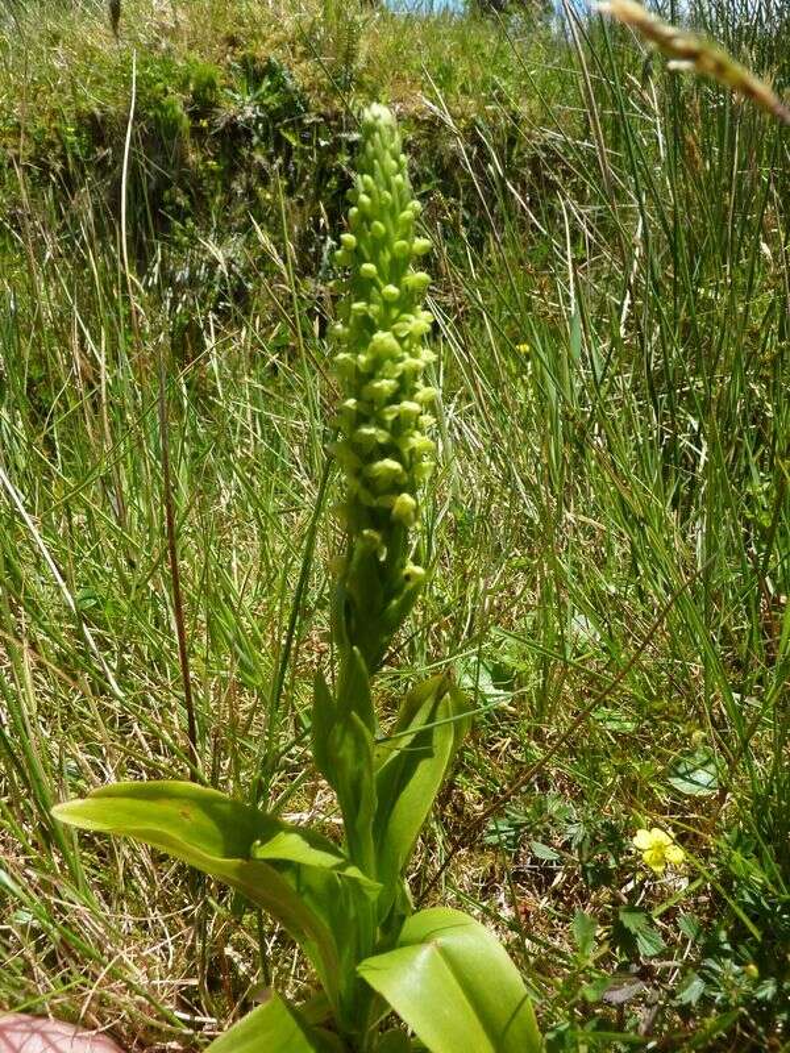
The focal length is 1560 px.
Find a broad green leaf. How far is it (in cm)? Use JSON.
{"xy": [235, 853], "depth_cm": 39.6}
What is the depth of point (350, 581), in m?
0.39
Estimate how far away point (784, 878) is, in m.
0.44
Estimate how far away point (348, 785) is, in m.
0.39
